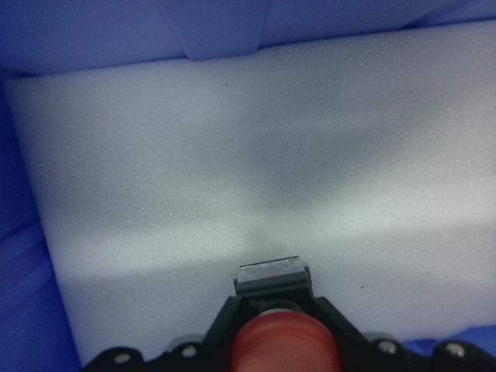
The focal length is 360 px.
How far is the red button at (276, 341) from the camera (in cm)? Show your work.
Real span: about 3.2 cm
Edges: (233, 341), (335, 341)
Span in the image = 335 - 233 = 102 px
Distance from the camera = focal length * real span / span in the image = 360 * 3.2 / 102 = 11.3 cm
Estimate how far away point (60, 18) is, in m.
0.108
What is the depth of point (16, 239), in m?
0.170
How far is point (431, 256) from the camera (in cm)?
20.1
